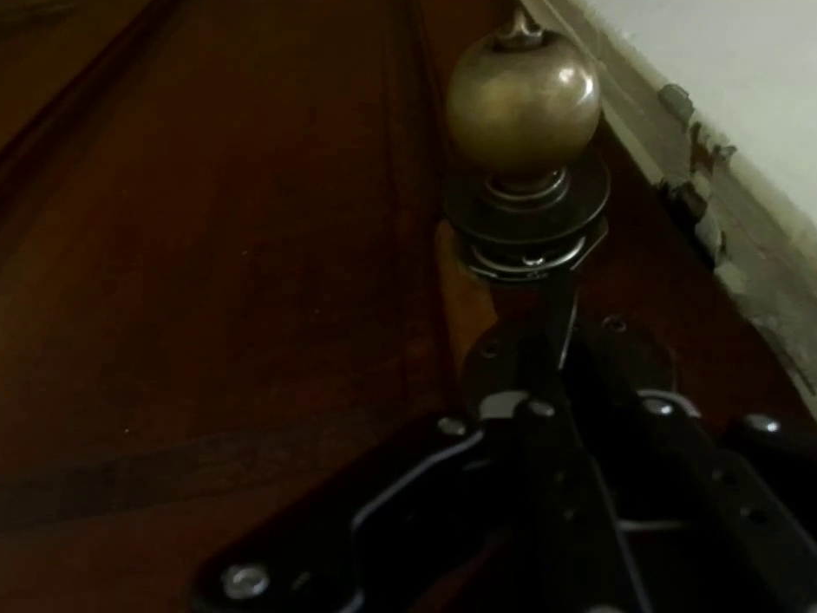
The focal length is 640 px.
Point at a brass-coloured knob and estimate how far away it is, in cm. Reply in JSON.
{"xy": [523, 85], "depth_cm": 20.2}
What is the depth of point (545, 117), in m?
0.206
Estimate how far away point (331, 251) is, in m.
0.306
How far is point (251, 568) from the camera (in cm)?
8.6
